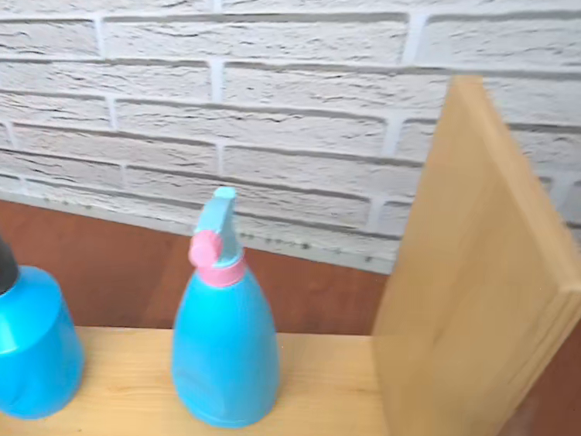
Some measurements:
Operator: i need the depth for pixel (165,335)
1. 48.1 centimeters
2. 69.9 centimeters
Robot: 1
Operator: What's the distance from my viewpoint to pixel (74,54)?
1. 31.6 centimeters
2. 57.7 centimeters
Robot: 2
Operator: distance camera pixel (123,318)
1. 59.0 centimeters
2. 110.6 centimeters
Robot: 1
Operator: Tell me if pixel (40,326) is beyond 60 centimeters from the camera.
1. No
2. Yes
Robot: 1
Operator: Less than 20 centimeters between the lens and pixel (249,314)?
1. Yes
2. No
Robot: 2
